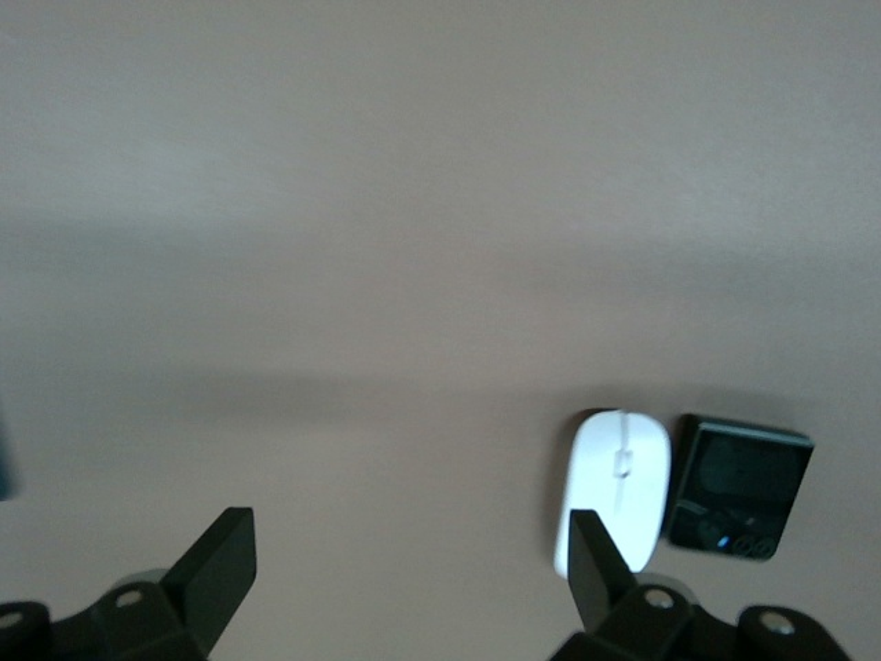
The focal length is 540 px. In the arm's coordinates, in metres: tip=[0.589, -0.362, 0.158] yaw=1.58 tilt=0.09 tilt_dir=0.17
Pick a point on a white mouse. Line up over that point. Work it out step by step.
White mouse: at (620, 462)
Going straight down, the gripper lands at: (423, 395)
Offset right in the image ≈ 0.113 m
Offset up in the image ≈ -0.037 m
Image right, in the arm's axes = (cos(yaw), sin(yaw)) = (cos(1.58), sin(1.58)) = (-0.009, 1.000)
Image up, in the arm's axes = (-sin(yaw), cos(yaw)) = (-1.000, -0.009)
Move = offset right * image right + offset up * image up = 0.113 * (-0.009, 1.000) + (-0.037) * (-1.000, -0.009) = (0.036, 0.113) m
Goal = tip + move = (0.589, -0.362) + (0.036, 0.113) = (0.625, -0.249) m
Distance to move = sqrt(0.036^2 + 0.113^2) = 0.119 m
Lined up already (within 0.02 m)? 0.119 >= 0.02, so no
